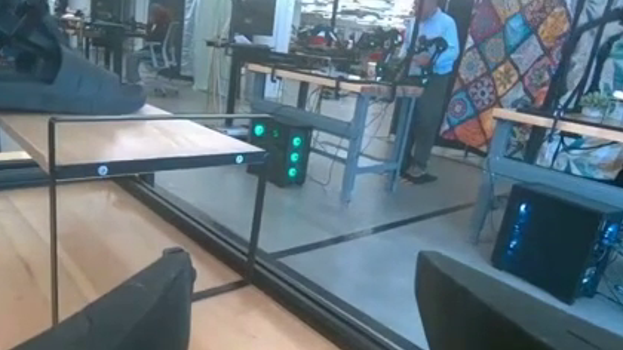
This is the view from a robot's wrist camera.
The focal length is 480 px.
### Which is at a greater distance from the camera, the spot at (x=129, y=249) or the person at (x=427, y=76)?
(1) the spot at (x=129, y=249) (2) the person at (x=427, y=76)
(2) the person at (x=427, y=76)

### In terms of distance to the camera, which is greater: the spot at (x=138, y=248) or the spot at (x=576, y=217)?
(1) the spot at (x=576, y=217) (2) the spot at (x=138, y=248)
(1) the spot at (x=576, y=217)

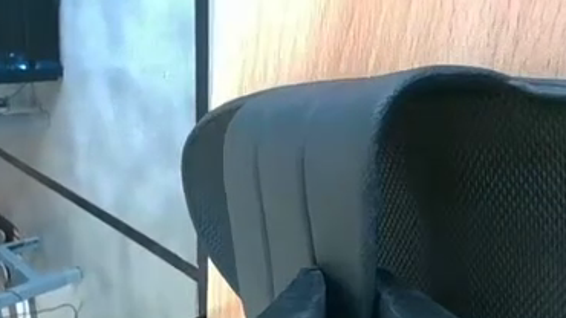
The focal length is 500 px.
### Which is at a greater distance from the camera, the spot at (x=74, y=64) or the spot at (x=343, y=197)?
(1) the spot at (x=343, y=197) (2) the spot at (x=74, y=64)
(2) the spot at (x=74, y=64)

### In terms of distance to the camera, which is greater: the spot at (x=19, y=0) or the spot at (x=19, y=269)?
(1) the spot at (x=19, y=0) (2) the spot at (x=19, y=269)
(2) the spot at (x=19, y=269)

